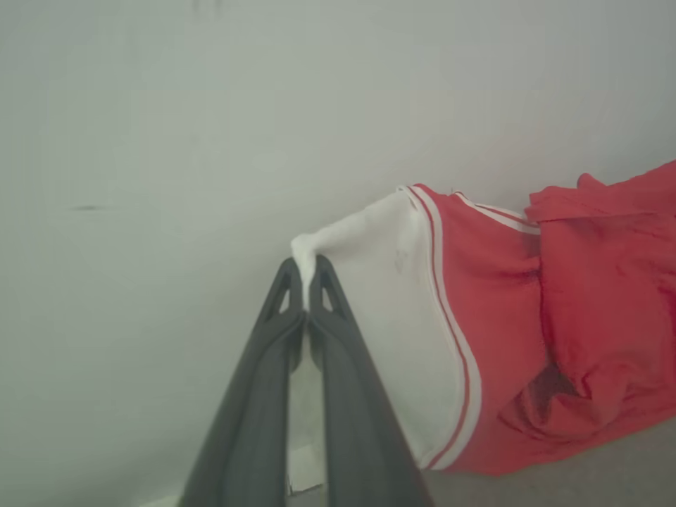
**Pixel (88, 58) closer than 37 centimetres to the lens? True or false?**
true

**How far is pixel (248, 96) from me, looking through this camera? (in cm) Reply in plain English.**
Measured from the camera, pixel (248, 96) is 20.8 centimetres away.

**Does the camera see pixel (420, 65) from a shorter distance than pixel (246, 35)? True or false?**
false

**From the camera, how far is pixel (379, 51)? (in cm) Reply in plain English.**
Looking through the camera, pixel (379, 51) is about 21.4 centimetres away.

